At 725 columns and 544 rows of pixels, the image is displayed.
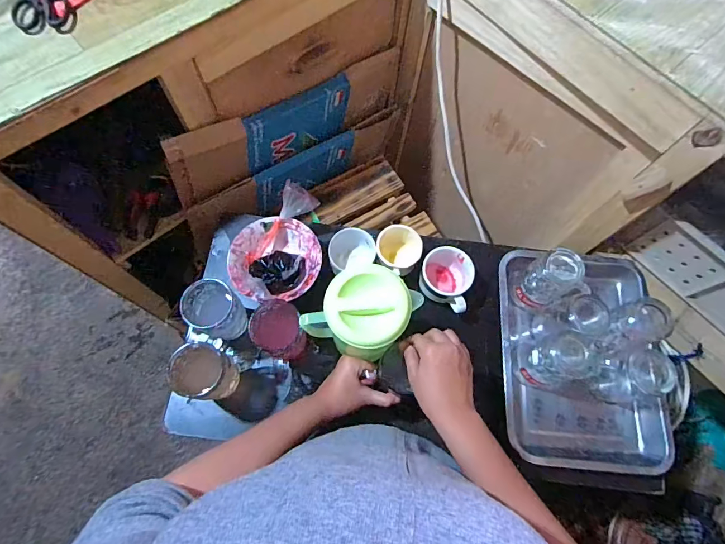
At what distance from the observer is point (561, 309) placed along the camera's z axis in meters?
0.65

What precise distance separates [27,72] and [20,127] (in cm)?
7.0

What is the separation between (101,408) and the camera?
1413 millimetres

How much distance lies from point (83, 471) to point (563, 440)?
4.923ft

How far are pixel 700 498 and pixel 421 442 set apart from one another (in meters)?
1.14

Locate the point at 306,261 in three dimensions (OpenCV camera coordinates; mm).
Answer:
(-101, -19, 719)

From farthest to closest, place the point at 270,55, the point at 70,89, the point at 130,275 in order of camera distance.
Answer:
the point at 130,275 > the point at 270,55 > the point at 70,89

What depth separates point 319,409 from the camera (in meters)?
0.55

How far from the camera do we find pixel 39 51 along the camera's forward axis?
507 millimetres

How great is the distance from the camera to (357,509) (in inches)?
10.56

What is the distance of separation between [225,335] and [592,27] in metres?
0.71

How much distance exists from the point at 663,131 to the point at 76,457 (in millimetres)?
1815

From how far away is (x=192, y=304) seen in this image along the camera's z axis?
1.975 feet

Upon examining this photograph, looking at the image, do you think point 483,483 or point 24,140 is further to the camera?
point 24,140

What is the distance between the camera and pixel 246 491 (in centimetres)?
29.7

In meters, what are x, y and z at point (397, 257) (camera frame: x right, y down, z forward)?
(0.063, -0.026, 0.719)

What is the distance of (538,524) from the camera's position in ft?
1.33

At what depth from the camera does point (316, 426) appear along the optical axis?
542 mm

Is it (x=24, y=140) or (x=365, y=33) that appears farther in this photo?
(x=365, y=33)

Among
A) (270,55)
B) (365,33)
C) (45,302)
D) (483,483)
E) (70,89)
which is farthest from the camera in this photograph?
(45,302)

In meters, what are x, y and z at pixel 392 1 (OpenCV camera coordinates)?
(0.057, -0.516, 0.765)

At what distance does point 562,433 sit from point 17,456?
170.0cm

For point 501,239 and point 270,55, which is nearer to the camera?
point 270,55
